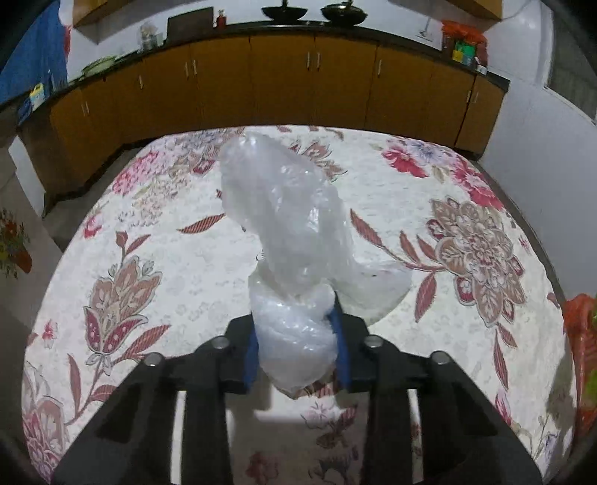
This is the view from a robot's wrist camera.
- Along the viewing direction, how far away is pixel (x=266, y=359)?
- about 9.1 cm
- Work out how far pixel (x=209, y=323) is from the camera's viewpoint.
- about 12.4 cm
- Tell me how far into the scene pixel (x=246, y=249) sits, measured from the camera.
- about 16.2 cm
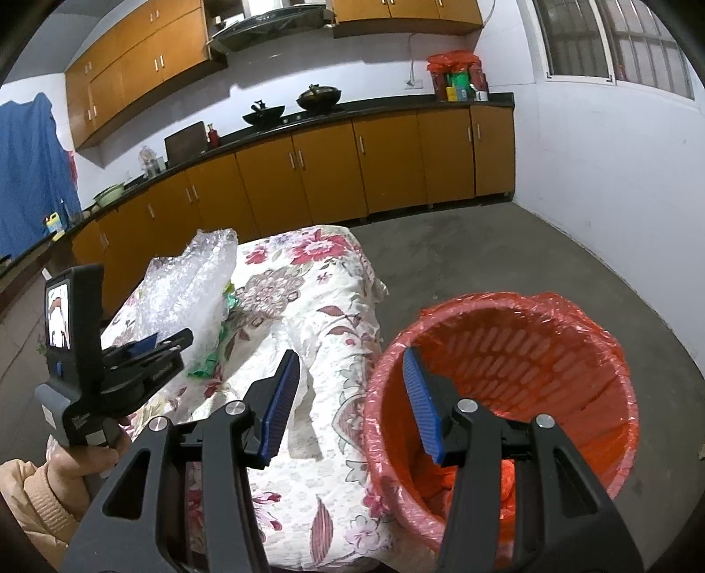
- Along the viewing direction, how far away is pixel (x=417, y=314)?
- about 104.8 cm
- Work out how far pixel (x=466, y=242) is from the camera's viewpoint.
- about 143.3 cm
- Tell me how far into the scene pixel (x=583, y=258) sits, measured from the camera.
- about 108.4 cm
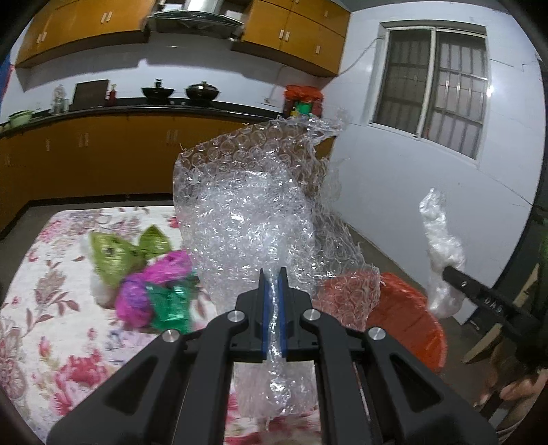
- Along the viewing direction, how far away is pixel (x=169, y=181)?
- about 153.3 cm
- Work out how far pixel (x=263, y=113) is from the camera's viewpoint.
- about 208.0 cm
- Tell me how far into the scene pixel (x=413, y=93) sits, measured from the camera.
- about 130.6 cm
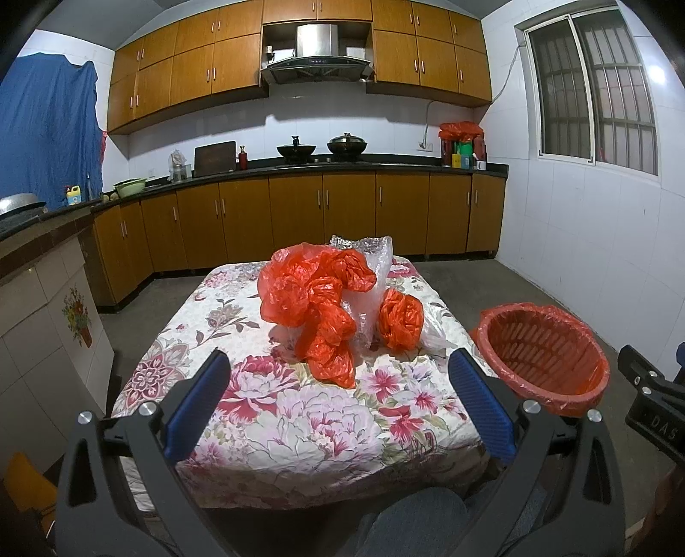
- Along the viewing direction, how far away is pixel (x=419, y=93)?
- about 185.4 cm
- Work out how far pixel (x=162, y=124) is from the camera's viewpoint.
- about 182.0 cm
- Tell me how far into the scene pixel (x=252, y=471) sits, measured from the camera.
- about 21.5 cm
